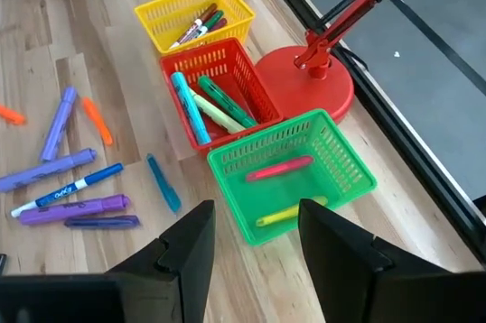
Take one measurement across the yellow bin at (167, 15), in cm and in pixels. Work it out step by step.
Real size ≈ 17.4 cm
Edge pixels: (145, 29), (253, 13)
Size in the image = √((253 - 145)² + (29 - 13)²) = 109 px
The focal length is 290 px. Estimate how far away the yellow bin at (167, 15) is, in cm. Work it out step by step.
Depth = focal length × real size / size in the image = 290 × 17.4 / 109 = 46.3 cm
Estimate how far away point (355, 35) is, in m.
1.712
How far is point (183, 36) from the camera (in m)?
0.454
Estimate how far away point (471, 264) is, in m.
0.321
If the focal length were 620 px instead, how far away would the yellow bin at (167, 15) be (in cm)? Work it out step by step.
Depth = focal length × real size / size in the image = 620 × 17.4 / 109 = 99.0 cm
